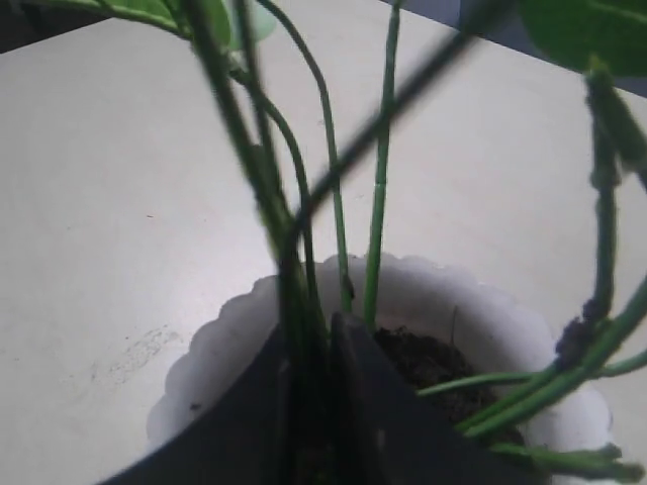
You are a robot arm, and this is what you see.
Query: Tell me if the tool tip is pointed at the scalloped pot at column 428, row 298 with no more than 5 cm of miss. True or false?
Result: True.
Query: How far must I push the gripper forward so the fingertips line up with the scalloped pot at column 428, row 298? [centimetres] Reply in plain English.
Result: The gripper's remaining advance to be level with the scalloped pot at column 428, row 298 is 3.2 cm.
